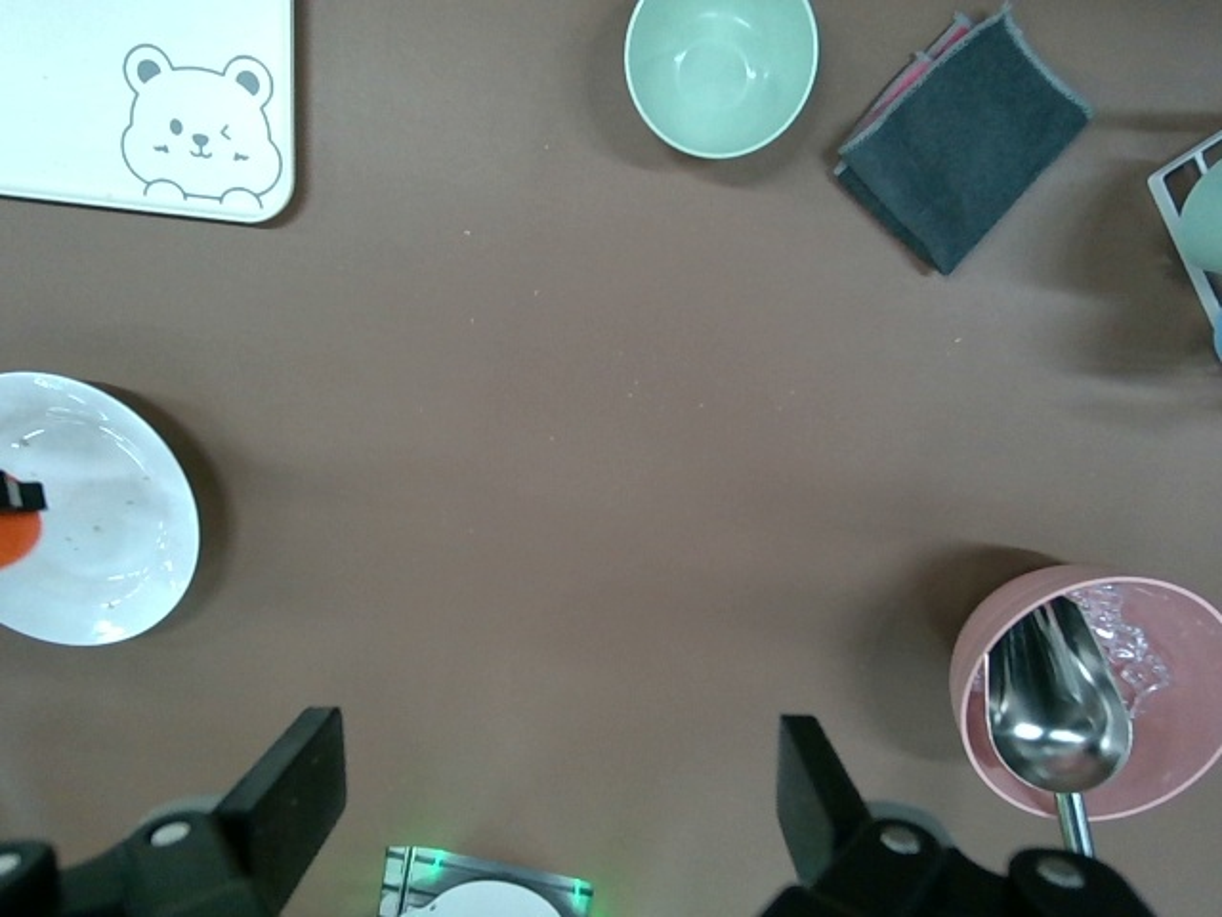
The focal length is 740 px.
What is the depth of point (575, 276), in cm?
54.3
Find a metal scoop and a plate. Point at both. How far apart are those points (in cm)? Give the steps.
Metal scoop: pixel (1089, 700), depth ≈ 54.8 cm
Plate: pixel (117, 528), depth ≈ 59.8 cm
Offset in the image plane ≈ 77.2 cm
Depth offset = 59.8 − 54.8 = 5.0 cm
Distance = √(offset in the image plane² + depth offset²) = √(77.2² + 5.0²) = 77.4 cm
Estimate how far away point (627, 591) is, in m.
0.607
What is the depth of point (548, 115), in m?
0.515
